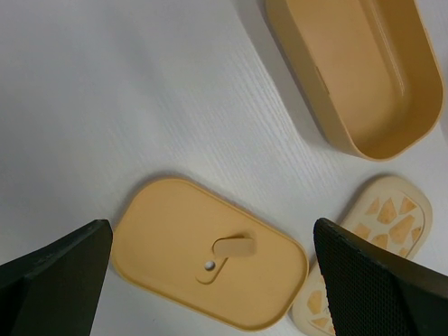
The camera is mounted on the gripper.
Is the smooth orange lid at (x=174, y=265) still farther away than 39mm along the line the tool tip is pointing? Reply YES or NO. YES
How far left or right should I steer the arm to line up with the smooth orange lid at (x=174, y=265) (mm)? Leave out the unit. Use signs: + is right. -30
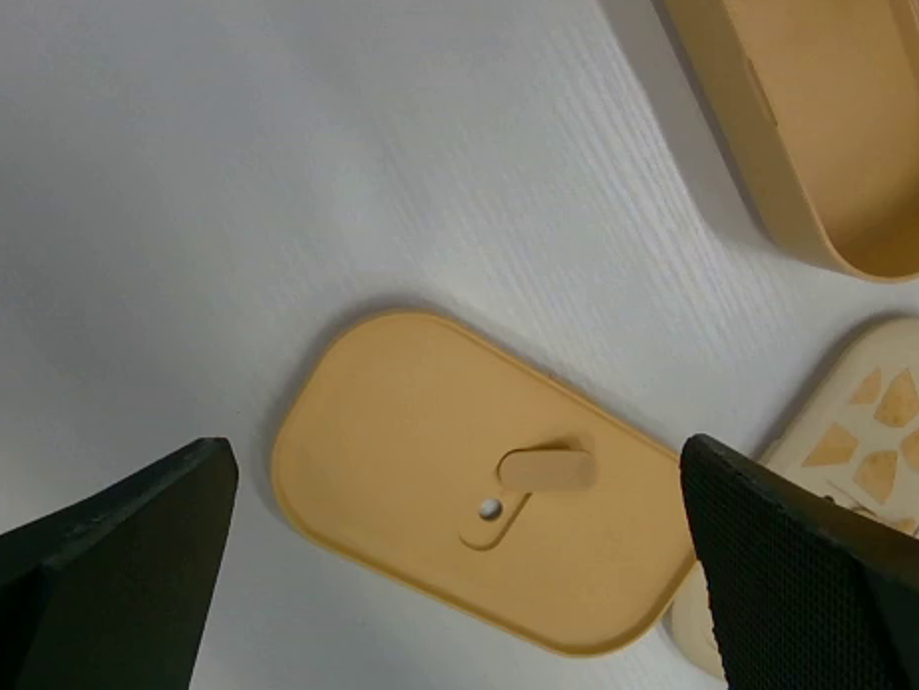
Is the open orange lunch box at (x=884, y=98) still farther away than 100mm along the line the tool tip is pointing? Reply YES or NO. YES
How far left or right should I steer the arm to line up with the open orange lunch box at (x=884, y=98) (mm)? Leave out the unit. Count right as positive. 174
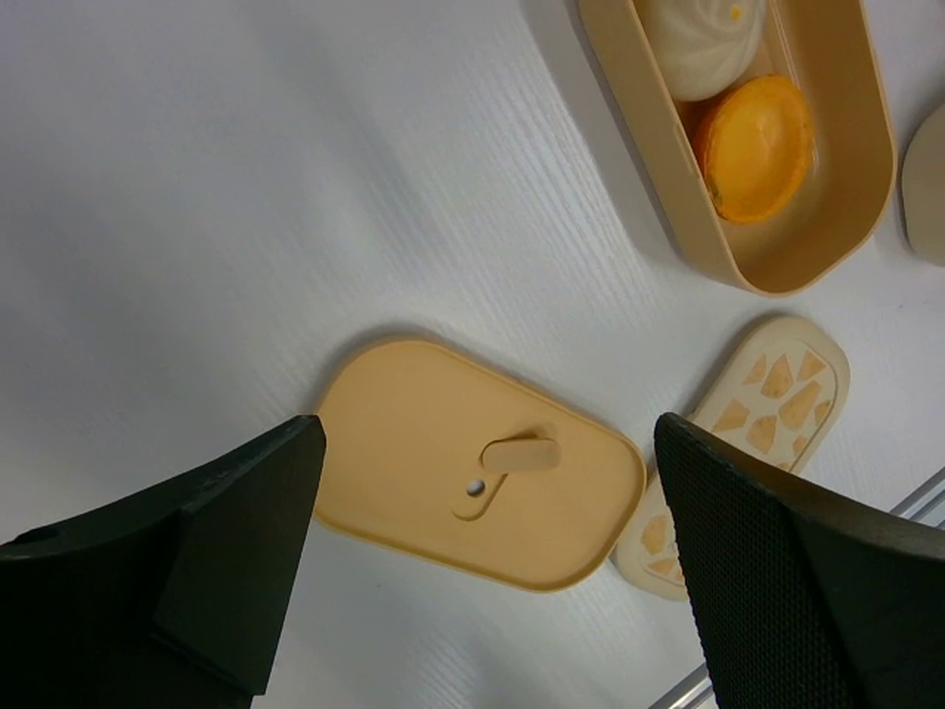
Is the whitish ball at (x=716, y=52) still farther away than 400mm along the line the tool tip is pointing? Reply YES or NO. NO
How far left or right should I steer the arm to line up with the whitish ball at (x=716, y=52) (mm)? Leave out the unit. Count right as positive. 93
